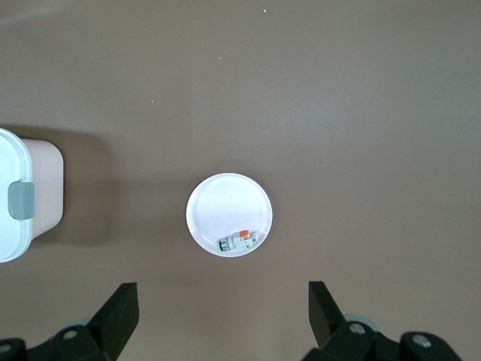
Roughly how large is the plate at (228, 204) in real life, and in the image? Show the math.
True span ≈ 18.5 cm
Edges: (186, 215), (272, 215)
Span in the image = 272 − 186 = 86 px
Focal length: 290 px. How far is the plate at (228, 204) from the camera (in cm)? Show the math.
Depth = focal length × true span / span in the image = 290 × 18.5 / 86 = 62.4 cm
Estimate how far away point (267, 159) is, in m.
0.623
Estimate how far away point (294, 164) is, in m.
0.622
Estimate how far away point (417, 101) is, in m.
0.596
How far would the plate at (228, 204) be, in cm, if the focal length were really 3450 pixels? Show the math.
Depth = focal length × true span / span in the image = 3450 × 18.5 / 86 = 742.2 cm
